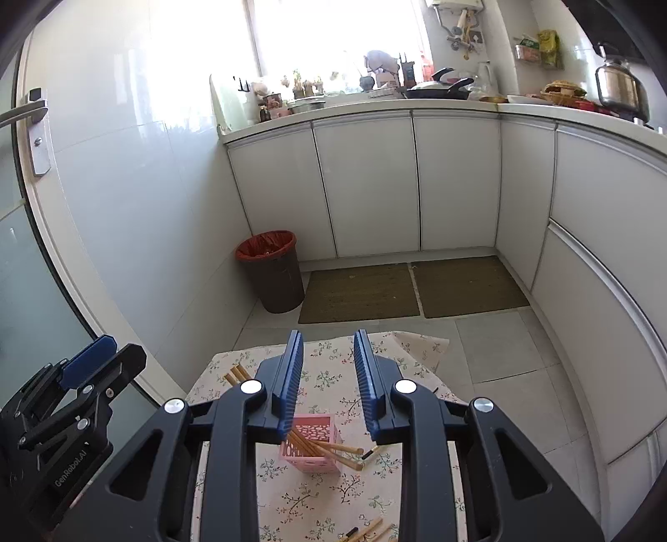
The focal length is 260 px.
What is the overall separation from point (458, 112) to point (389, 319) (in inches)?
35.37

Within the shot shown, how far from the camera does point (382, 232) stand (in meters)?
1.155

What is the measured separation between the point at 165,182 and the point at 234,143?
44.3 centimetres

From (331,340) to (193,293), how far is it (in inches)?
20.44

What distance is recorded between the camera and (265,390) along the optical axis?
0.079m

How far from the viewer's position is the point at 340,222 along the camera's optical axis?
1152 mm

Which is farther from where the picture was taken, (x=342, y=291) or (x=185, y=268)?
(x=342, y=291)

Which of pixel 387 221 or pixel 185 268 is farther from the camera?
pixel 387 221

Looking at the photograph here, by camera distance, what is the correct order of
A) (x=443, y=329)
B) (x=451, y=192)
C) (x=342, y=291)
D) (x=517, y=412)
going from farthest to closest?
(x=342, y=291) → (x=451, y=192) → (x=443, y=329) → (x=517, y=412)

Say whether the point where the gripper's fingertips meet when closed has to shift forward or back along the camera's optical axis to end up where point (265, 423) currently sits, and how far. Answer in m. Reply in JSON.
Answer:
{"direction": "back", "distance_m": 0.062}

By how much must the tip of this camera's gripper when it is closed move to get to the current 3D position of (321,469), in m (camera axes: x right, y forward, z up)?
(-0.014, 0.196, -0.273)

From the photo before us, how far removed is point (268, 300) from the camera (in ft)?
3.630

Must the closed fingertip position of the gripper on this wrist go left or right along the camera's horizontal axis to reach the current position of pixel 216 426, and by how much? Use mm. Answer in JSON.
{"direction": "left", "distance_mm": 34}

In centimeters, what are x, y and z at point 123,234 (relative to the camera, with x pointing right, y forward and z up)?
(-53.3, 50.1, 10.6)

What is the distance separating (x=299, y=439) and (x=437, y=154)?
1065 millimetres

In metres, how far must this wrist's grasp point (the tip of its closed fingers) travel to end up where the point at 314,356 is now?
0.444

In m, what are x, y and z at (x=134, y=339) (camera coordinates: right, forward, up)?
(-0.407, 0.414, -0.134)

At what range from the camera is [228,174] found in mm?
1022

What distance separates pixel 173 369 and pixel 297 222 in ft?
2.696

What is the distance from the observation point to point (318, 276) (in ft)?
4.305

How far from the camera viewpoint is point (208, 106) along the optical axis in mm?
828

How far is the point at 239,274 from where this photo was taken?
110.7cm

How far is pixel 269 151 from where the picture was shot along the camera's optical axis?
989mm

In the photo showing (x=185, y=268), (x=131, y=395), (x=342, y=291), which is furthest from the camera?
(x=342, y=291)

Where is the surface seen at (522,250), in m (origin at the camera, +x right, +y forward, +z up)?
(0.790, 0.830, 0.103)

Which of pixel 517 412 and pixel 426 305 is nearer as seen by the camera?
pixel 517 412

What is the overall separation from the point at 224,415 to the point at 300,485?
40.2 centimetres
